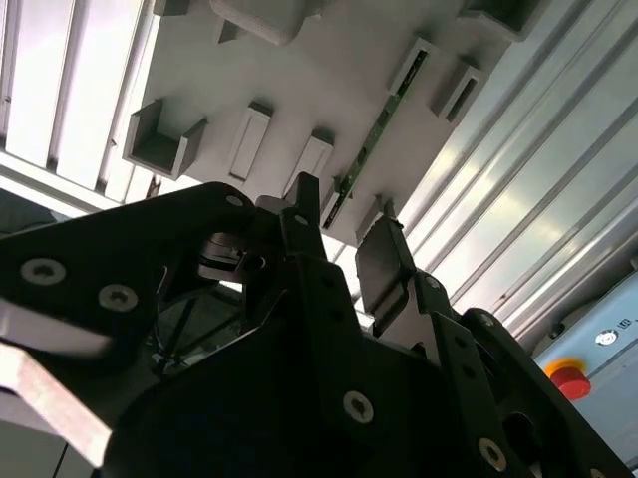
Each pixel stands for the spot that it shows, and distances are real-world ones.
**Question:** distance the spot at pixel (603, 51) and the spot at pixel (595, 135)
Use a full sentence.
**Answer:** The spot at pixel (595, 135) lies at a distance from the spot at pixel (603, 51) of about 57 mm.

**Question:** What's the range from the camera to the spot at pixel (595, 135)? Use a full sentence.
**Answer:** The spot at pixel (595, 135) lies at roughly 281 mm from the camera.

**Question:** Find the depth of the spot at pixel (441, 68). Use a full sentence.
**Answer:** The camera sees the spot at pixel (441, 68) at a depth of 255 mm.

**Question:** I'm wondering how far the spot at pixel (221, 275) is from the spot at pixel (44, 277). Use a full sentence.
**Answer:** The real-world distance between the spot at pixel (44, 277) and the spot at pixel (221, 275) is approximately 48 mm.

